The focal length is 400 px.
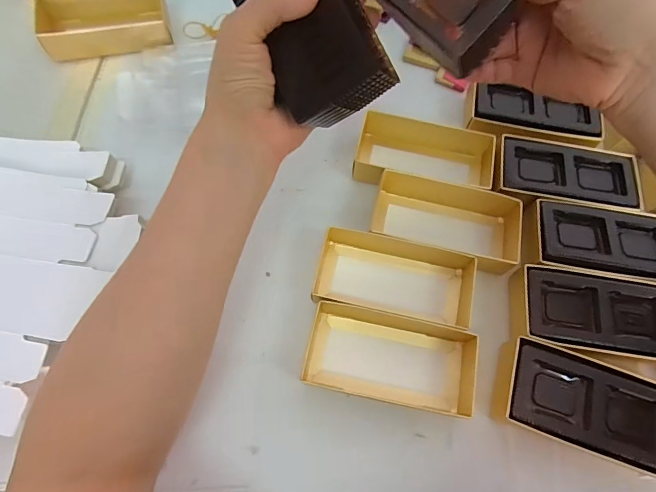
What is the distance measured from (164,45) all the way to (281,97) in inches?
8.90

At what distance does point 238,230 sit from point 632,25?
24.0 cm

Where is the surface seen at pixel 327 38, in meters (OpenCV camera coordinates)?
(0.000, -0.116, 0.225)

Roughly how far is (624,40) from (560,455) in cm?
26.3

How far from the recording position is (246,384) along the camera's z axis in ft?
0.958

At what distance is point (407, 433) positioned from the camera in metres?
0.281

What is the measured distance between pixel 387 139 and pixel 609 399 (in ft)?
0.865

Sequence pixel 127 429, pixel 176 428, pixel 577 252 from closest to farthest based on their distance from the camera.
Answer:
pixel 127 429, pixel 176 428, pixel 577 252

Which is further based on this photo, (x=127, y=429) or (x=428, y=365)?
(x=428, y=365)

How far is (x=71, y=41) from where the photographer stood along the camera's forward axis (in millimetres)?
391

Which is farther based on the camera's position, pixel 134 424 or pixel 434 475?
pixel 434 475

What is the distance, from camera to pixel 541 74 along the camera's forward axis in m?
0.251

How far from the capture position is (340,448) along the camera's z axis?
276 mm

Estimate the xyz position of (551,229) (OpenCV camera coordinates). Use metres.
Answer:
(0.173, -0.013, 0.303)

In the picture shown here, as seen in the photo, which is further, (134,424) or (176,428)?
(176,428)

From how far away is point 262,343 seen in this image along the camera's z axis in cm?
30.4

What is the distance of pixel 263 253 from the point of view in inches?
12.90

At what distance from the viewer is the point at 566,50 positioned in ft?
0.761

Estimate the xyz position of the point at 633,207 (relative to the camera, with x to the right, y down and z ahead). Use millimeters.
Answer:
(248, -31, 316)

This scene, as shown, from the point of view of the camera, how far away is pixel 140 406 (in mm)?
216

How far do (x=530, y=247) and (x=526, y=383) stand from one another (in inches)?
3.96

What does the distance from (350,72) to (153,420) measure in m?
0.223

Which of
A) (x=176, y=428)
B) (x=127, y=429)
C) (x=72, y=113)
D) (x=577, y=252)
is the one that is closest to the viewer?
(x=127, y=429)
